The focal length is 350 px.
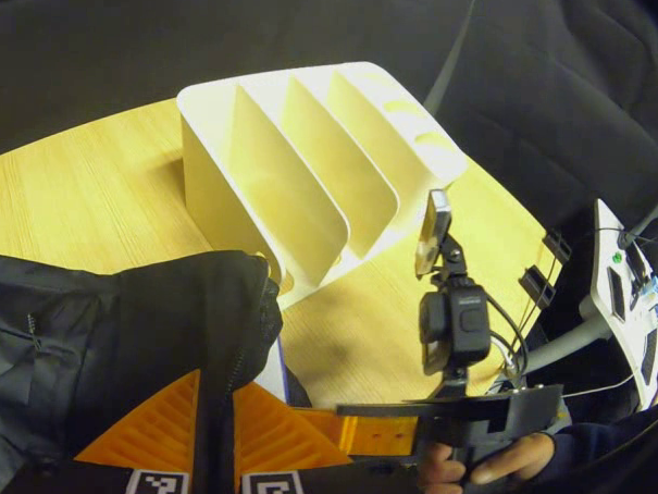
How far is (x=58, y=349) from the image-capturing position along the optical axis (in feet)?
0.70

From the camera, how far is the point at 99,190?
42.0 cm

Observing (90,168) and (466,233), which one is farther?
(466,233)

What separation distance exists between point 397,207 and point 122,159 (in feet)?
1.39

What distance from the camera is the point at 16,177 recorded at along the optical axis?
37.3cm

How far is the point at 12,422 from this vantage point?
6.21 inches

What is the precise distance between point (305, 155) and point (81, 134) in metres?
0.40

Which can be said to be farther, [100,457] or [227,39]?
[227,39]

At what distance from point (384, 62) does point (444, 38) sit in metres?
0.28

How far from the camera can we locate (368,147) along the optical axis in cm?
48.8

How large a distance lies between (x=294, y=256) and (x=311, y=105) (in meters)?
0.23

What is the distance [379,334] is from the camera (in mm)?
452

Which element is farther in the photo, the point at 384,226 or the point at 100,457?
the point at 384,226

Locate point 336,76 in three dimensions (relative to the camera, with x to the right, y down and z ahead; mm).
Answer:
(30, -280, 462)

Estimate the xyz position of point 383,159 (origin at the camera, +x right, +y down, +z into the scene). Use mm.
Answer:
(83, -137, 480)

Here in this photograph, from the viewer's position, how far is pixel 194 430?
0.298 ft

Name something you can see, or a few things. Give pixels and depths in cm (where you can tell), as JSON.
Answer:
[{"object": "book", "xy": [275, 367]}, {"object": "schoolbag", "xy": [76, 353], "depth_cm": 22.1}]

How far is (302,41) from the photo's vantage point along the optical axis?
2.045 feet
